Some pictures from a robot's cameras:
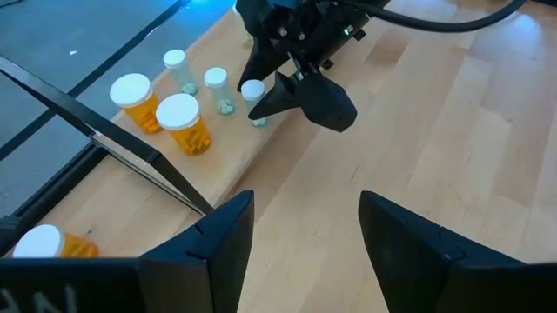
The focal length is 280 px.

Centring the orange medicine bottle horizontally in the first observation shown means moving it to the right.
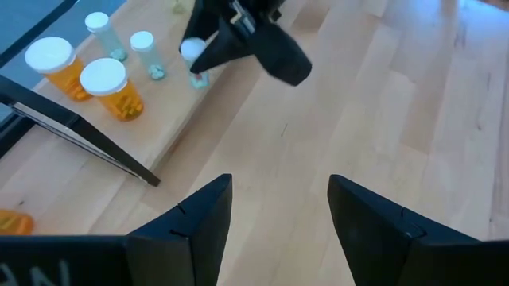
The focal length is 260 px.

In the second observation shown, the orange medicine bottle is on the left.
